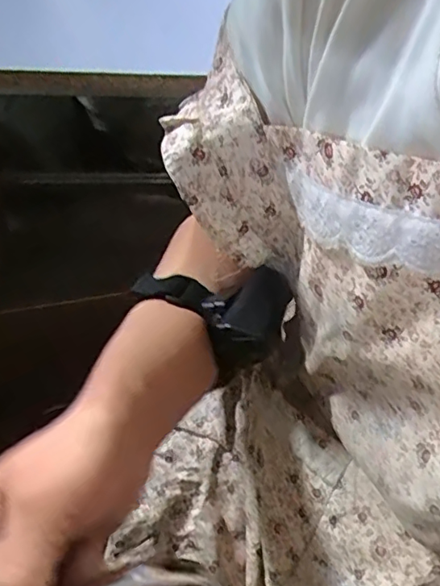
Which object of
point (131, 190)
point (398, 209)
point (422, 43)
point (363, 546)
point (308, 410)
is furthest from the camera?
point (131, 190)

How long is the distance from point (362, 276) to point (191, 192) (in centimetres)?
9.9

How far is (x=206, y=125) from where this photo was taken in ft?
0.903

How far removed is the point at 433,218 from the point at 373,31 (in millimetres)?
77

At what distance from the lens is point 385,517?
318 mm

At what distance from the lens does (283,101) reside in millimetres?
254

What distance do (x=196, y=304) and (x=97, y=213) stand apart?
0.895m

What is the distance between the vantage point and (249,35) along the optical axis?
25.6 centimetres

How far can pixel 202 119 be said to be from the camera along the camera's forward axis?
0.279m

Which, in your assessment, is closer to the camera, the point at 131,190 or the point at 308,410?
the point at 308,410

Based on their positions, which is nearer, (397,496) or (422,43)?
(422,43)

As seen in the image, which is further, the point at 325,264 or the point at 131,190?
the point at 131,190

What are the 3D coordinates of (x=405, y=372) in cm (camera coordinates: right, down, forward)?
(8.9, 3.8, 25.2)

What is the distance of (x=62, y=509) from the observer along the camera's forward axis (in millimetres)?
222

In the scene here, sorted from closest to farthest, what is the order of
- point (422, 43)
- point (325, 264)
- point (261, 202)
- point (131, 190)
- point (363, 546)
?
point (422, 43), point (325, 264), point (261, 202), point (363, 546), point (131, 190)

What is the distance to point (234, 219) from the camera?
0.301 metres

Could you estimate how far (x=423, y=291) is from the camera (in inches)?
9.10

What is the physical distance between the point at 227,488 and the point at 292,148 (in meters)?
0.269

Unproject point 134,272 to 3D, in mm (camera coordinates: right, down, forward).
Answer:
(-214, -53, 1368)

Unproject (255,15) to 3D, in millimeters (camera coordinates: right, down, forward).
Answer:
(17, -128, 248)

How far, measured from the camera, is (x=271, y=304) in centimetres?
36.3

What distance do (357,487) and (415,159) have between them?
216mm

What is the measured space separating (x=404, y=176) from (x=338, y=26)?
0.216ft
